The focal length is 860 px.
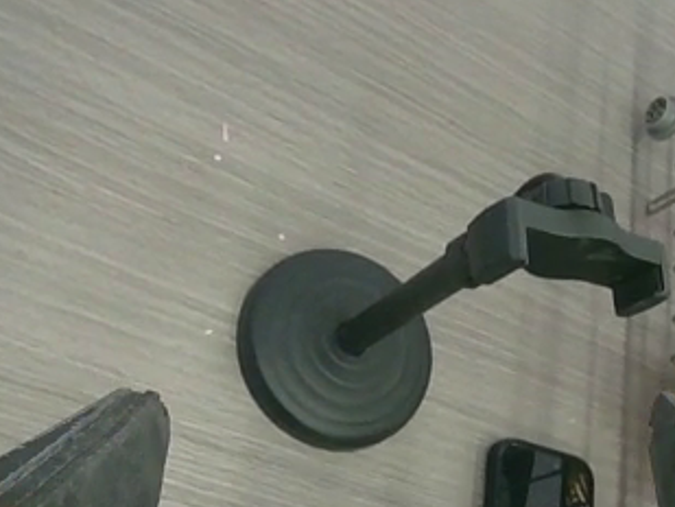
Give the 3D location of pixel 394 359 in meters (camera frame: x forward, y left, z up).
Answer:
(0.469, -0.032, -0.058)

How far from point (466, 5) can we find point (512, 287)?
221mm

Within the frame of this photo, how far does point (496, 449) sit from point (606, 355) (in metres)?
0.126

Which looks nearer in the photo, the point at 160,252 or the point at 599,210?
the point at 599,210

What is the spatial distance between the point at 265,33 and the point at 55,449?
1.480 feet

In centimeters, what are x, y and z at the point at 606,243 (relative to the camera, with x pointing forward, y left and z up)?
(29.1, -9.3, 0.3)

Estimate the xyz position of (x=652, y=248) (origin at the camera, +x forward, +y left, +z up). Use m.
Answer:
(0.305, -0.115, 0.002)

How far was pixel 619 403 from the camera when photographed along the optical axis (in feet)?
1.818

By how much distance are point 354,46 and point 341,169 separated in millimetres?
94

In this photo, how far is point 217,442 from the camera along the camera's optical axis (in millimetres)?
426

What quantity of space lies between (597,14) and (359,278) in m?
0.371

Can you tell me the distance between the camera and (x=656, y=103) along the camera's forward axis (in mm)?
658

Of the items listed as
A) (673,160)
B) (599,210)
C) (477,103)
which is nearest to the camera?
(599,210)

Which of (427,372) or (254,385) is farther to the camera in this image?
(427,372)

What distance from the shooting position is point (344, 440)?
444mm

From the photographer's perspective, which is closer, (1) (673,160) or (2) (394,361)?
(2) (394,361)

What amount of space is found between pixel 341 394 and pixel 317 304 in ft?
0.164

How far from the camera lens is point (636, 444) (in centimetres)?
54.7

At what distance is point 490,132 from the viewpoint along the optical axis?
0.595m

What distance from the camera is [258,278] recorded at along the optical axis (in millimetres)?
467

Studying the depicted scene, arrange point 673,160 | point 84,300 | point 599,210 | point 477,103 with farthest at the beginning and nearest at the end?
1. point 673,160
2. point 477,103
3. point 84,300
4. point 599,210

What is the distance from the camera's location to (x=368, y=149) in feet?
1.773

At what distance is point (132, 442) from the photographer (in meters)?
0.134
